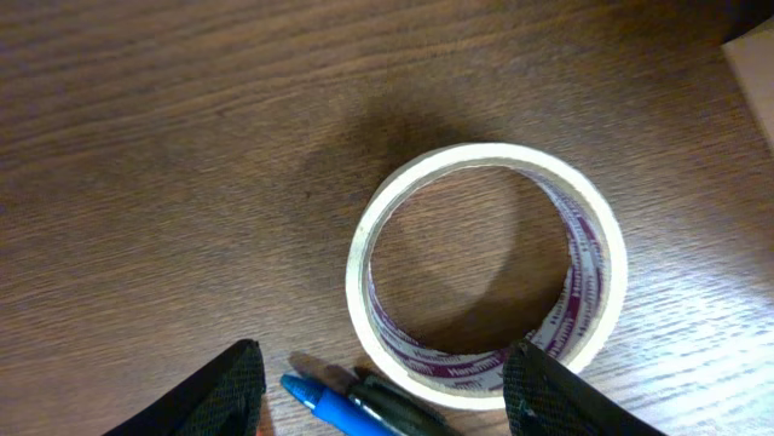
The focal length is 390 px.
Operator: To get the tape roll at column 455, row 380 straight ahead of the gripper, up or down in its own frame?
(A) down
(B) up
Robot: (A)
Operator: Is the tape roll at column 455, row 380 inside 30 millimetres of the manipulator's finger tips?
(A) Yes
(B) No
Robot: (B)
